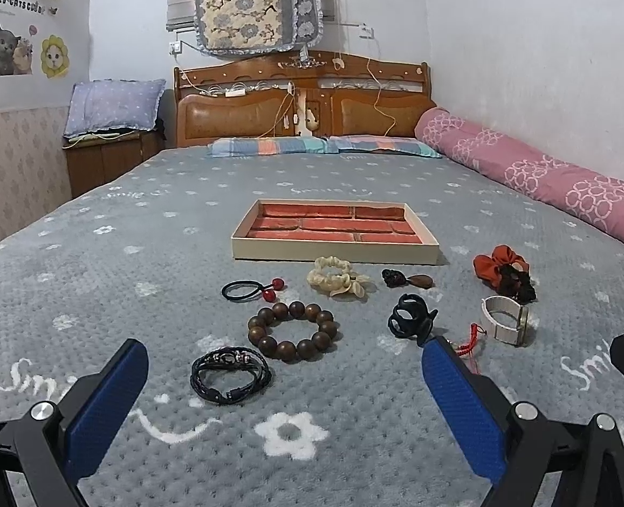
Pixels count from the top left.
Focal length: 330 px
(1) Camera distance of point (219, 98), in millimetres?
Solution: That's 1976 millimetres.
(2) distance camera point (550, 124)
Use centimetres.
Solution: Approximately 108.7 centimetres.
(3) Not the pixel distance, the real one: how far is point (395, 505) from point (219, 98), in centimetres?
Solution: About 226.0 centimetres, straight-line.
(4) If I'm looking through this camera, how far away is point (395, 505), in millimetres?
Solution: About 169 millimetres.
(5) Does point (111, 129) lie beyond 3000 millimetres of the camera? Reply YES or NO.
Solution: NO
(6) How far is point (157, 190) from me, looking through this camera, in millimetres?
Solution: Depth: 961 millimetres.
